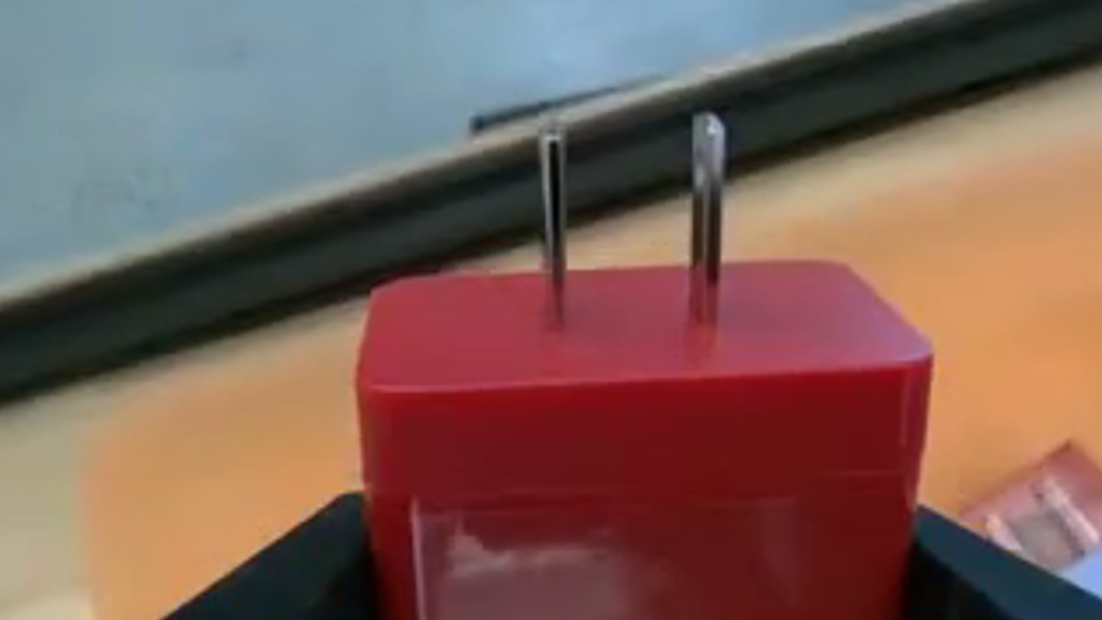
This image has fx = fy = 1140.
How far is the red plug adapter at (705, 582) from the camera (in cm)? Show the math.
Physical size ≈ 4.4 cm
Edge pixels: (371, 541), (899, 606)
Apparent size = √((899 - 371)² + (606 - 541)²) = 532 px
Depth = focal length · physical size / apparent size = 1140 · 4.4 / 532 = 9.4 cm
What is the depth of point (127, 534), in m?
0.218
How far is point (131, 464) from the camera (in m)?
0.215
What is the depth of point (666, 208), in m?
0.288
